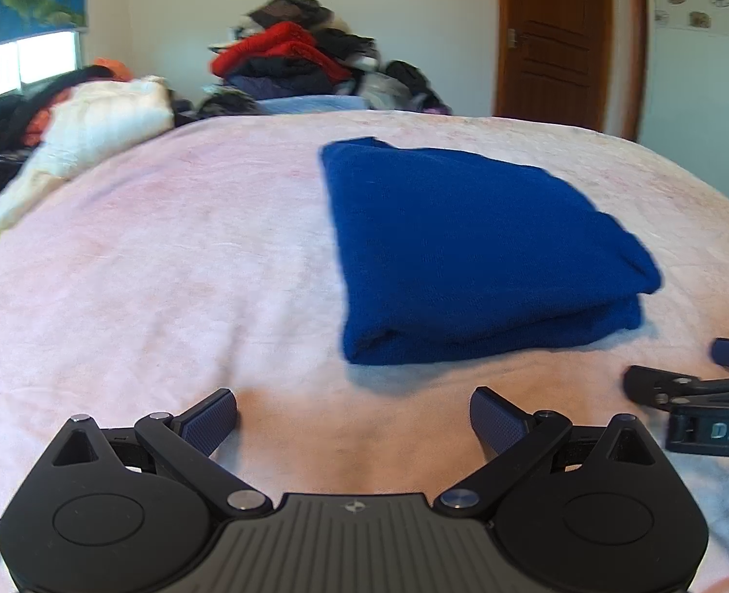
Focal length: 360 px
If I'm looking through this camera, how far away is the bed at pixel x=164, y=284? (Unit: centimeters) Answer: 19.5 cm
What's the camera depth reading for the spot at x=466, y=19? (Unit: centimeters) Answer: 171.2 cm
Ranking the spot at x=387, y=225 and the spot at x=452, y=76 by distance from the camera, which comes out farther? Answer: The spot at x=452, y=76
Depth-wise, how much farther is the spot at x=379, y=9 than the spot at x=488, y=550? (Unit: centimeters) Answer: 166.4 cm
